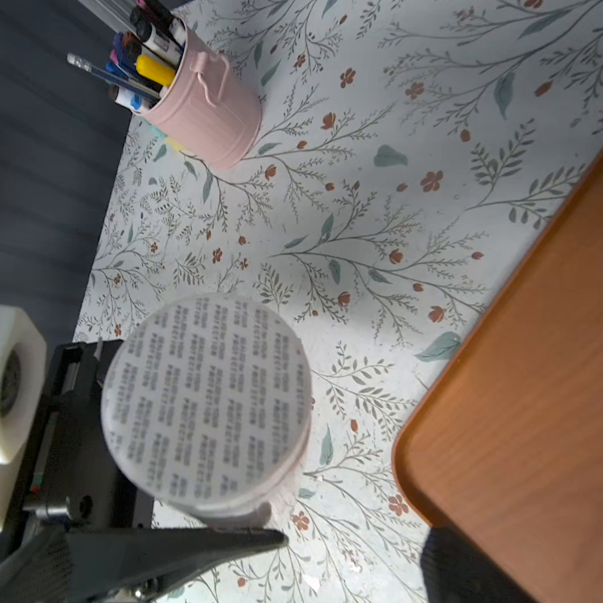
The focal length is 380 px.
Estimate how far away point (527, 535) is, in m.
0.234
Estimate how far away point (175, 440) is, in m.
0.093
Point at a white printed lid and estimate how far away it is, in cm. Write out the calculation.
Pixel: (206, 393)
Edges: (206, 295), (206, 513)
Span in pixels = 513 - 295 = 218 px
Physical span ≈ 5.4 cm
Depth = focal length * physical span / span in pixels = 380 * 5.4 / 218 = 9.4 cm
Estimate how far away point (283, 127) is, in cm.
41.3
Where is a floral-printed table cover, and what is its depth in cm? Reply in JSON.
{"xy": [445, 108], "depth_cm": 30.5}
